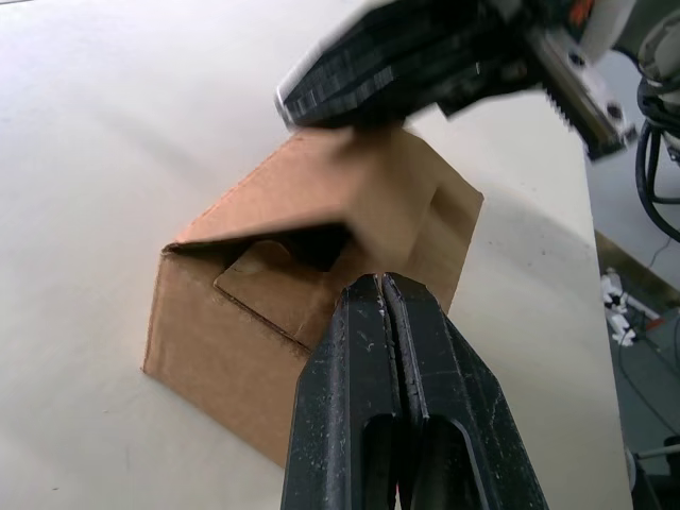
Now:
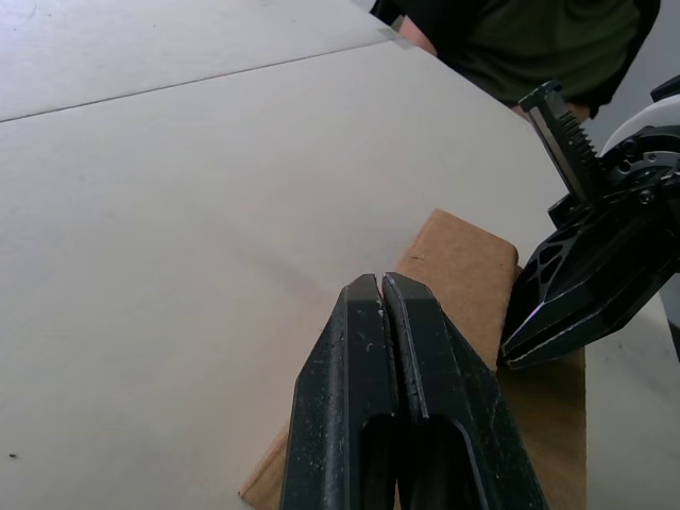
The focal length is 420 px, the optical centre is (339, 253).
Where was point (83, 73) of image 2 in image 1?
out of view
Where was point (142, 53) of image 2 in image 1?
out of view
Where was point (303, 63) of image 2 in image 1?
out of view
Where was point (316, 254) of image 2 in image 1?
[237, 166]
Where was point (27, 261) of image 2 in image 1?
out of view
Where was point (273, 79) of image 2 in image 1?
out of view
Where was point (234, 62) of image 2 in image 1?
out of view
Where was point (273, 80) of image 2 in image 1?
out of view
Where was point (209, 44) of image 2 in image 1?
out of view
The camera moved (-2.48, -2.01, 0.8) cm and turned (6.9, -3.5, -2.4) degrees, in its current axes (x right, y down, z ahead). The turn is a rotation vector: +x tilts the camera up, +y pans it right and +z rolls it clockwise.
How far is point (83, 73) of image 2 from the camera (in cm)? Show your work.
In image 1: out of view, so can't triangulate
Depth by eye: about 22.9 cm
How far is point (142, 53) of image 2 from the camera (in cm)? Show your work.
In image 1: out of view, so can't triangulate
Depth by eye: about 26.8 cm
